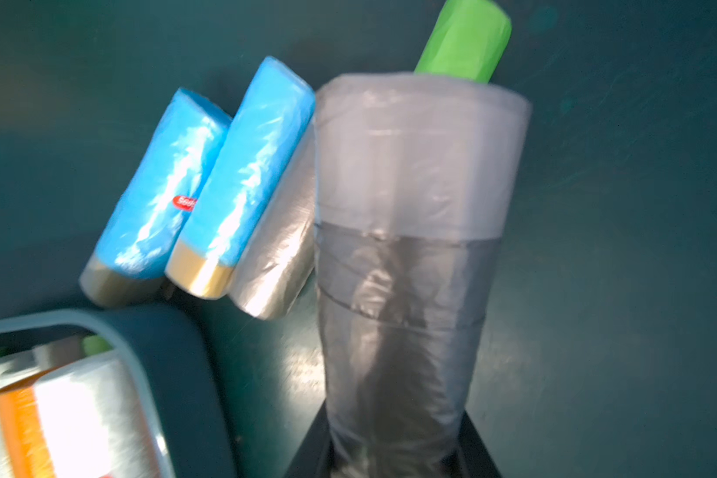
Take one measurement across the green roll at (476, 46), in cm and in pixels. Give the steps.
Real size ≈ 4.1 cm
Opposite edges: (434, 28), (500, 57)
Size in pixels = √((500 − 434)² + (57 − 28)²) = 72 px
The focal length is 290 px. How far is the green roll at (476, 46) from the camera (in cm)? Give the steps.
Depth = focal length × real size / size in pixels = 290 × 4.1 / 72 = 16.5 cm
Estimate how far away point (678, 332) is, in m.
0.20
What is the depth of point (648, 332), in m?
0.20
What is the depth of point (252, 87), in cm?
18.4
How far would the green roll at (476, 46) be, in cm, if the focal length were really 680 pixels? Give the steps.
Depth = focal length × real size / size in pixels = 680 × 4.1 / 72 = 38.7 cm
